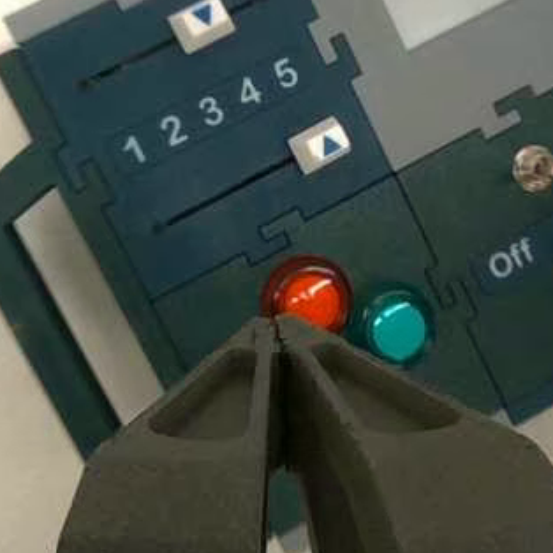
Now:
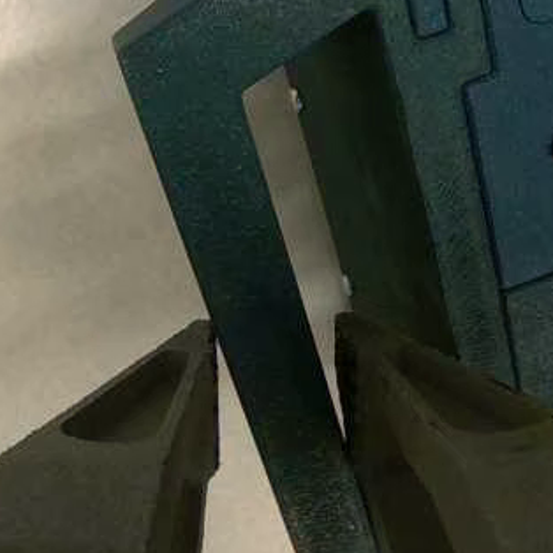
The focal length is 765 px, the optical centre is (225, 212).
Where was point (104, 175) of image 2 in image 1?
hidden
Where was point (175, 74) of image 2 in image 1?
moved
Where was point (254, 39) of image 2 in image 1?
moved
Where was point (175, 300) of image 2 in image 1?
hidden
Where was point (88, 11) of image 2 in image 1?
hidden
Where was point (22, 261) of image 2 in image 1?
hidden
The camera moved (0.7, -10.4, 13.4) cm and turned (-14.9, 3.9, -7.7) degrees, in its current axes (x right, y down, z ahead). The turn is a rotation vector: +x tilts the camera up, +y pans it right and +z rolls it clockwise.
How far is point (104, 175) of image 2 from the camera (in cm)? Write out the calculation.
Match in image 1: hidden, so can't triangulate
Depth ≈ 20.1 cm
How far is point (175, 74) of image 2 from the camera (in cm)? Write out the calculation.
Match in image 1: it moved, so can't triangulate
Depth ≈ 10.6 cm
